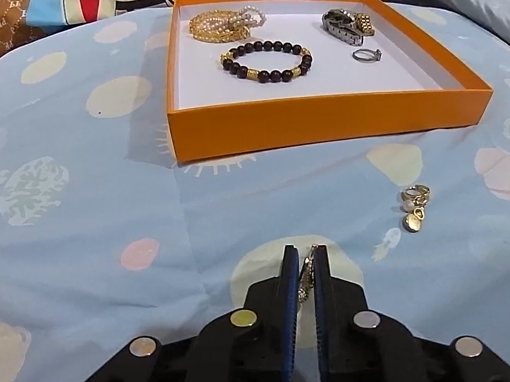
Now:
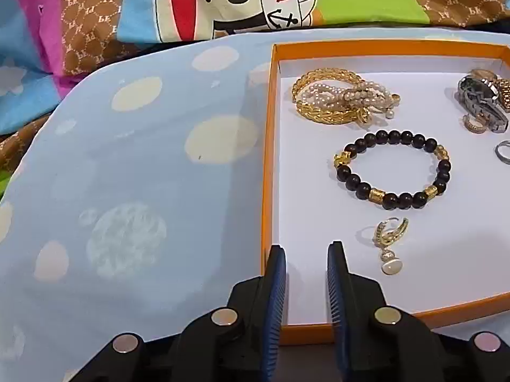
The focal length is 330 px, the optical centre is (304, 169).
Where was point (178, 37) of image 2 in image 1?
[82, 18]
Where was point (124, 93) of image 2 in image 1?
[32, 68]
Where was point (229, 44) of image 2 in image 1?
[128, 19]
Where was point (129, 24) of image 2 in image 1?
[37, 8]
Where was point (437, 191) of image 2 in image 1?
moved
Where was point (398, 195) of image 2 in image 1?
moved
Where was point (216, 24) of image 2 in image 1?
[118, 4]
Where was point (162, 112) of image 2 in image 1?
[67, 79]
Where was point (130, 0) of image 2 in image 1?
out of view
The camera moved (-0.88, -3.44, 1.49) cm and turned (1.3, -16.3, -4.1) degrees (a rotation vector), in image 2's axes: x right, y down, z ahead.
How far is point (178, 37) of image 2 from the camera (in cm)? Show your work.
In image 1: (82, 18)
Lens distortion: too large to triangulate
Depth ≈ 37.4 cm
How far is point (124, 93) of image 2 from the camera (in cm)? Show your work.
In image 1: (32, 68)
Lens distortion: too large to triangulate
Depth ≈ 27.2 cm
